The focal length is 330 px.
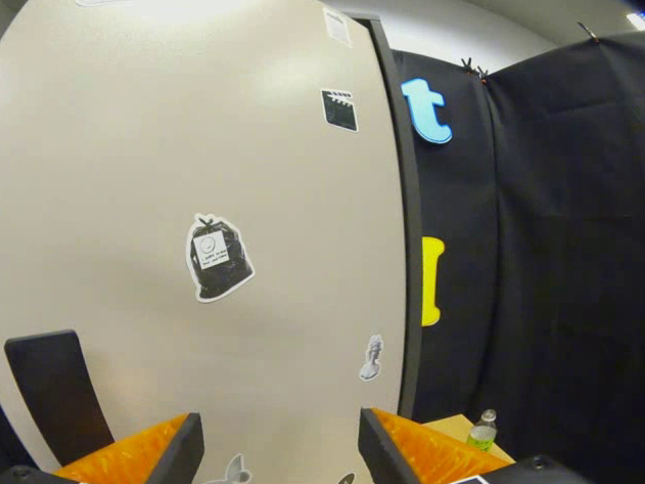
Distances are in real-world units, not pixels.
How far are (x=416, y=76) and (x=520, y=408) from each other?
54.62 inches

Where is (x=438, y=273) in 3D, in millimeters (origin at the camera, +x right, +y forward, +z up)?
(371, 1025, -108)

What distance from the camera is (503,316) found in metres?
1.063

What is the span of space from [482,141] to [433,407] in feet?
3.694

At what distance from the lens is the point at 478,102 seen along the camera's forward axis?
109.2cm

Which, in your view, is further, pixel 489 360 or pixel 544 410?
pixel 489 360

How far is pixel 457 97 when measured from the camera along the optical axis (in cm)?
106.2

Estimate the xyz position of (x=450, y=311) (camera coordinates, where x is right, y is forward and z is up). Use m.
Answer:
(0.434, 1.047, -0.254)

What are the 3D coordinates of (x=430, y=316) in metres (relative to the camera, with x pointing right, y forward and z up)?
(0.356, 1.022, -0.267)

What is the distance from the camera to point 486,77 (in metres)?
1.097

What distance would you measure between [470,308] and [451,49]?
1.169m

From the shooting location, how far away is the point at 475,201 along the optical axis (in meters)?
1.064

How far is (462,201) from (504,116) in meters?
0.457

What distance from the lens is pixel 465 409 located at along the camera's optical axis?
1101mm

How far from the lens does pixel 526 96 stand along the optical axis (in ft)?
3.050

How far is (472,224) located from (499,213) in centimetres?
14.8

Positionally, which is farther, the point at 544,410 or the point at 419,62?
the point at 419,62

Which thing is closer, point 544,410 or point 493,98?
point 544,410

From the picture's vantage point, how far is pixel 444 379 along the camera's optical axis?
1.059 meters

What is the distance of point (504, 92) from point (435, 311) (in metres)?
0.981

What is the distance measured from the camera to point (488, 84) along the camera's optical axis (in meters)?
1.096
